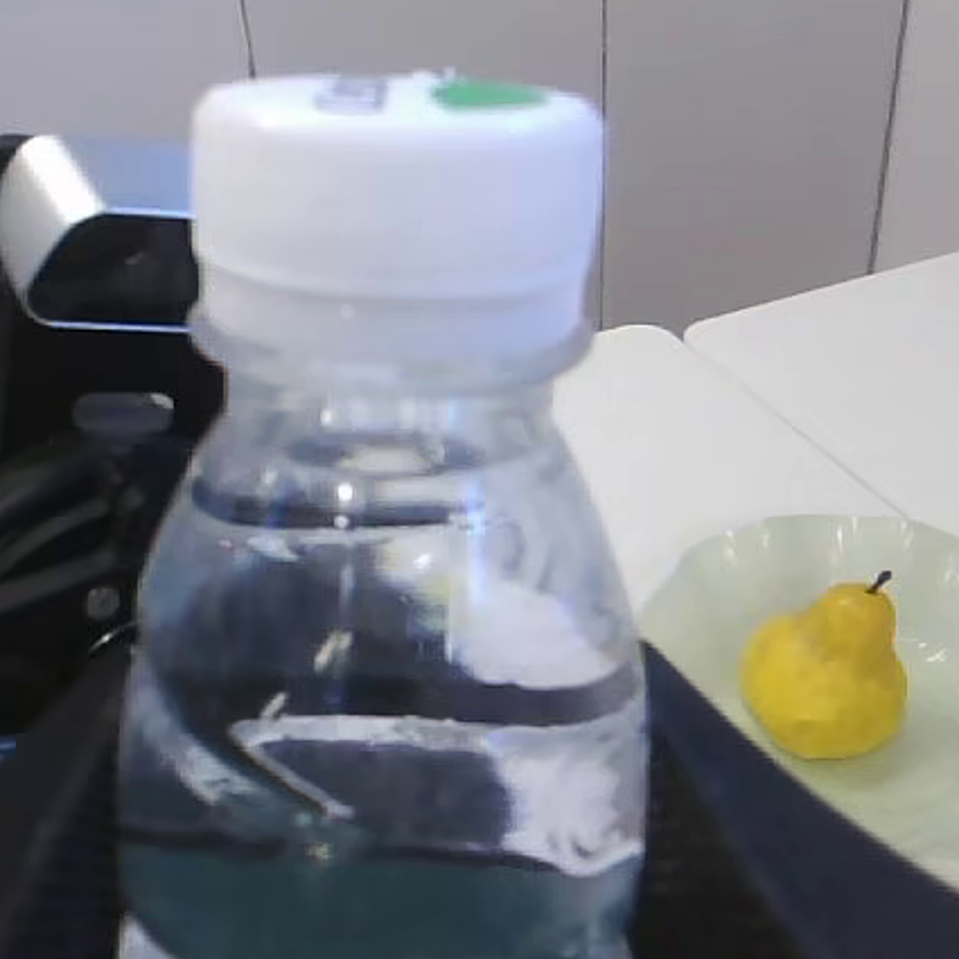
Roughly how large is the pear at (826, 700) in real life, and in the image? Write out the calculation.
Physical size: about 7.4 cm
Endpoints: (812, 606), (836, 757)
Size in pixels = sqrt((836 - 812)^2 + (757 - 606)^2) = 153 px
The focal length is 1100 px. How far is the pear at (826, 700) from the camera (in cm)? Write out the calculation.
Depth = focal length * physical size / size in pixels = 1100 * 7.4 / 153 = 53.2 cm
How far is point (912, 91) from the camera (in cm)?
147.9
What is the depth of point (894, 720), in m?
0.55
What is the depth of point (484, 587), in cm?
10.3
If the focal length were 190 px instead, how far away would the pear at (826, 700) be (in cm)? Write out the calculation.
Depth = focal length * physical size / size in pixels = 190 * 7.4 / 153 = 9.2 cm
